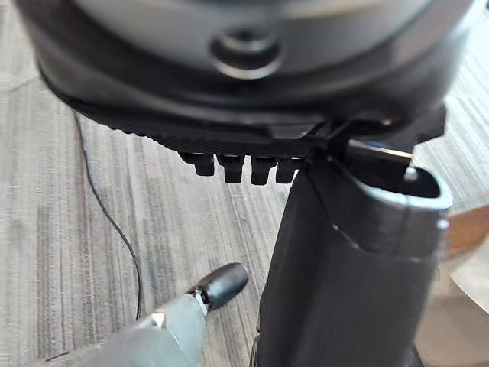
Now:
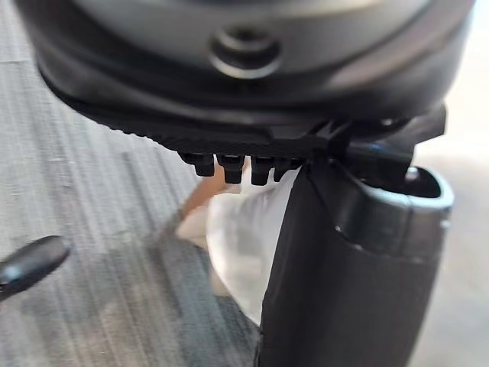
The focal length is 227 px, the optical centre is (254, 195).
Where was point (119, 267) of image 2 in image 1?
hidden
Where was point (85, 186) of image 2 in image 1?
[256, 219]
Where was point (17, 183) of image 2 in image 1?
[211, 214]
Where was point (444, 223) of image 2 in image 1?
on the gripper
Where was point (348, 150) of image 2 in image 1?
on the gripper
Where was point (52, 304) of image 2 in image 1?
[235, 325]
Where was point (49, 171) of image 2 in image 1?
[231, 205]
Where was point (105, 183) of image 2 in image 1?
[270, 218]
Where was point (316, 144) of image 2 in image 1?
on the gripper
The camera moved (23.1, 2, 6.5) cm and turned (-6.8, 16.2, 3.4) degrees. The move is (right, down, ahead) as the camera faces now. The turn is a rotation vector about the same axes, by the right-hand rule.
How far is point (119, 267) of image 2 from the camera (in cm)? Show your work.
In image 1: hidden, so can't triangulate
Estimated depth ≈ 52.3 cm
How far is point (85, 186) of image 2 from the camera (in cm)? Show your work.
In image 1: (256, 219)
Lens distortion: small
Without the rotation = (256, 219) rotated by (6.8, -16.2, -3.4) degrees = (191, 194)
Parallax in x = 191 − 85 = 106 px
Pixels from centre = 191 − 254 = -63 px
Depth = (focal length × move right − pixels from centre × move ahead) ÷ parallax = (227 × 23.1 − (-63) × 6.5) ÷ 106 = (5243.7 − (-409.5)) ÷ 106 = 5653.2 ÷ 106 = 53.3 cm
